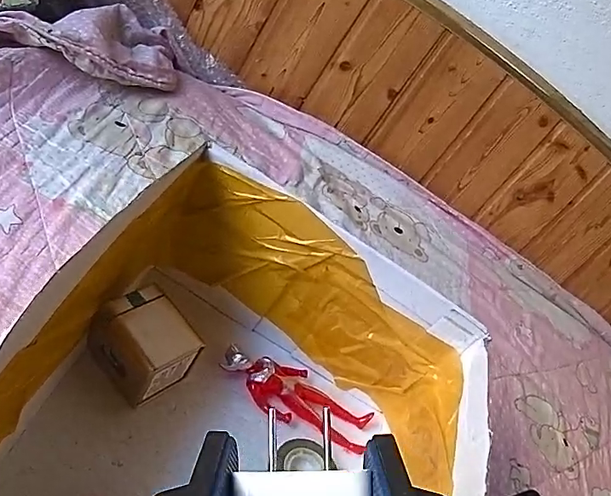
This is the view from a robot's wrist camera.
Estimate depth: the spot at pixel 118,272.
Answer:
11.6 in
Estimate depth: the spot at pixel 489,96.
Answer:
23.8 in
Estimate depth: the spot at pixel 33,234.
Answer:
13.9 in
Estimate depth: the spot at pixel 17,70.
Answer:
17.2 in
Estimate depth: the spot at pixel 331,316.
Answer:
14.4 in
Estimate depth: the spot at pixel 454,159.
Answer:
26.0 in
